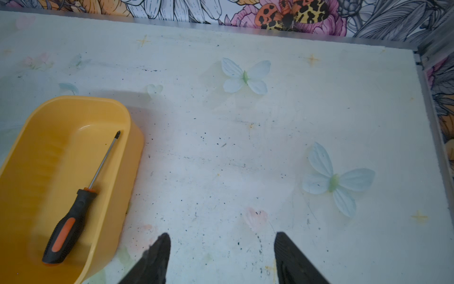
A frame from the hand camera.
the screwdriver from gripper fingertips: 25.9 cm
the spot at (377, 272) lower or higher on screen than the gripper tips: lower
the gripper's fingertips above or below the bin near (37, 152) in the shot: below
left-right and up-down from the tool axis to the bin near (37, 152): 28.3 cm left; 2.7 cm down
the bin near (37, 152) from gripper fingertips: 32.5 cm
